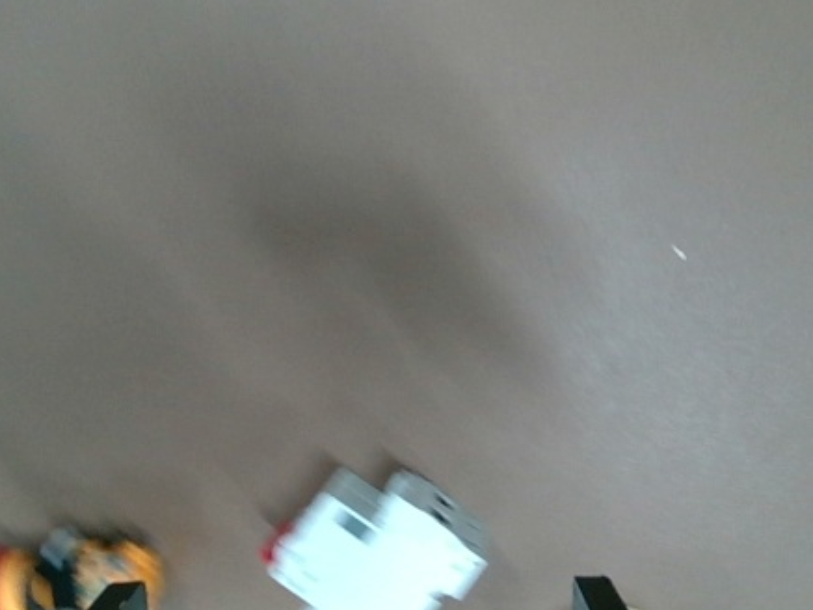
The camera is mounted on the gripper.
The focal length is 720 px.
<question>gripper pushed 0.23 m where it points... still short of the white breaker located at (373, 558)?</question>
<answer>nope</answer>
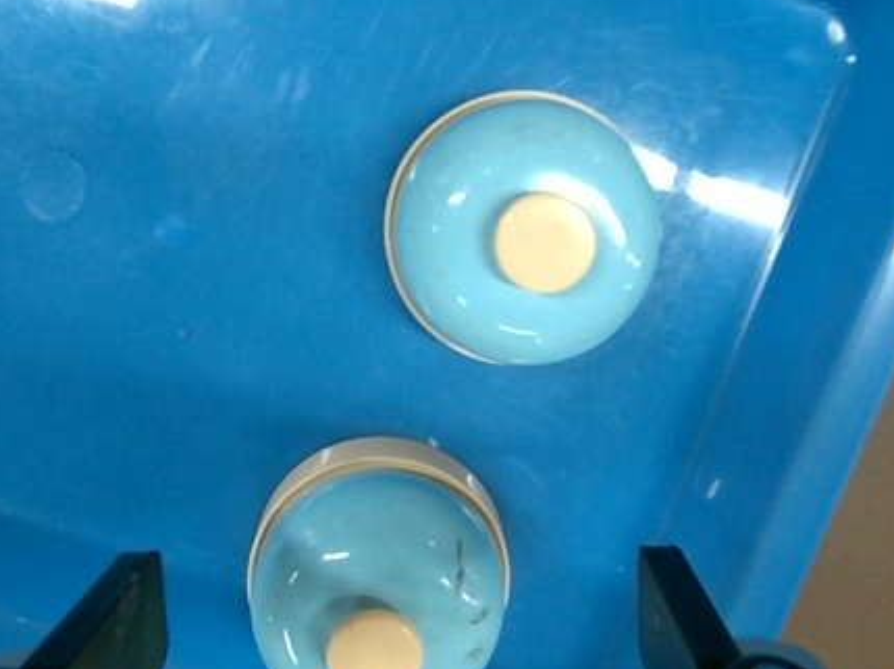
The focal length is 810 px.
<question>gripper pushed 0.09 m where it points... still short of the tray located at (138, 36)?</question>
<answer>nope</answer>
